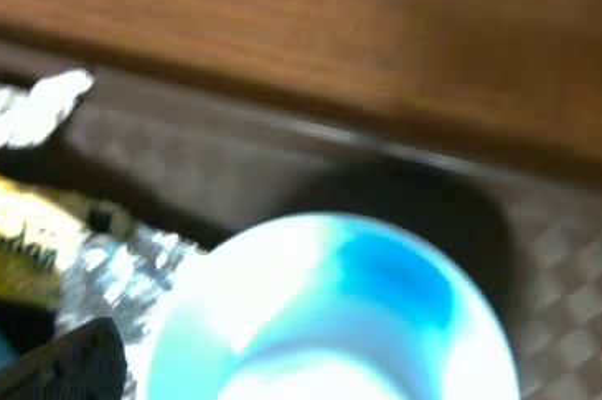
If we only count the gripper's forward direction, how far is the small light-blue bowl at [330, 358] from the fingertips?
2.7 centimetres.
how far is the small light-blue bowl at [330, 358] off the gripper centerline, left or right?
Left: 1.0 centimetres.
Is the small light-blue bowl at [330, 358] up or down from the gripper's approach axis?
Down.
